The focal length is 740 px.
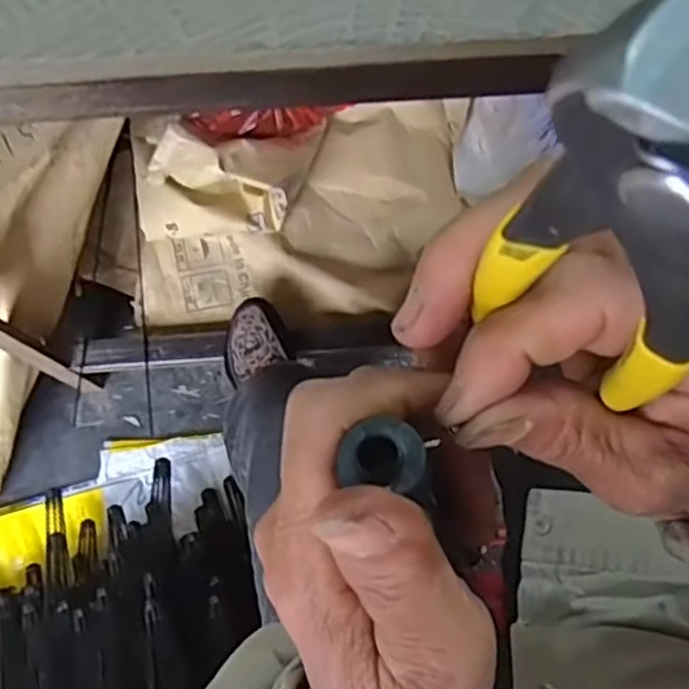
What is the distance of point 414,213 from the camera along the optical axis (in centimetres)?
109.7

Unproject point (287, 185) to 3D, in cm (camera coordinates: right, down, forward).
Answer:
(-7.2, -20.6, 100.0)

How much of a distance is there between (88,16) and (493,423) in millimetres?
302

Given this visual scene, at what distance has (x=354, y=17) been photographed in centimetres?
35.6

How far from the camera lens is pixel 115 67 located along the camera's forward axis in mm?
351

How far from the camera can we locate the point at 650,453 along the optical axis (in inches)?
6.64

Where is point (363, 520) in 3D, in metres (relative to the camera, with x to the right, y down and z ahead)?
(0.004, 0.032, 0.131)

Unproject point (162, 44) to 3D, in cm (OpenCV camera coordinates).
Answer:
(-8.2, -13.5, 35.0)

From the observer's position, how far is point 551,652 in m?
0.398

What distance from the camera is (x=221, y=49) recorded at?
0.350 meters

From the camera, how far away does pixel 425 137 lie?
113.6cm

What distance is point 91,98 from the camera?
39.4cm

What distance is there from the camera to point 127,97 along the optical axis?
0.395 metres

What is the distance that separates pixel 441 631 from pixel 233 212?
0.912m
